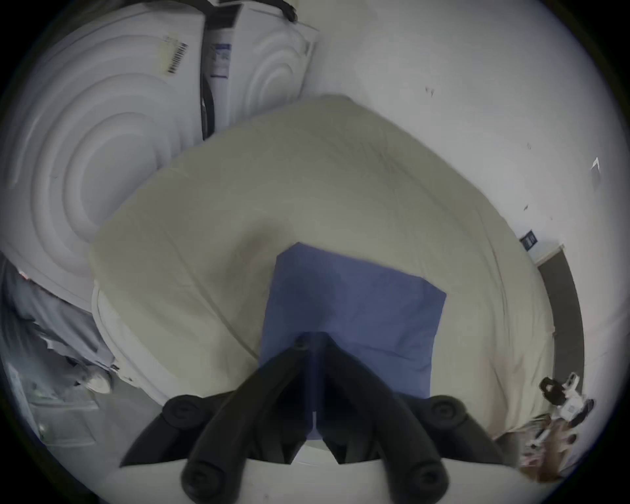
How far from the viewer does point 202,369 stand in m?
0.183

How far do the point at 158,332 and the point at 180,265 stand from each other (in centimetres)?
10.5

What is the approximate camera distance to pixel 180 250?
0.236m

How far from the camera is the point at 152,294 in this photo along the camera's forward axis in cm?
20.3

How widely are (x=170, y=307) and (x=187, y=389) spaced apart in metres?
0.119

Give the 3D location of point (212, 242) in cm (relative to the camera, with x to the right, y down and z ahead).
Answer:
(-15.2, -1.5, 24.9)

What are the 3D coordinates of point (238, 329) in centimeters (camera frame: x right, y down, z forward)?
(-10.0, 9.9, 21.5)

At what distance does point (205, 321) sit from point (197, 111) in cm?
46.9

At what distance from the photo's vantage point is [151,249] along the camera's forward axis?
0.740ft

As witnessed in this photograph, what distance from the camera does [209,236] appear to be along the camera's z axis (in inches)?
9.93

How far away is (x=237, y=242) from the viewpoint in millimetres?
256

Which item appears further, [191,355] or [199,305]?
[199,305]

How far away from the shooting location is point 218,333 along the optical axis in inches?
8.38

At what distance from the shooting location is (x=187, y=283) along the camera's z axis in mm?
222

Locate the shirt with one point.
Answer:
(355, 312)

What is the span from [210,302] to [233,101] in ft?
1.763
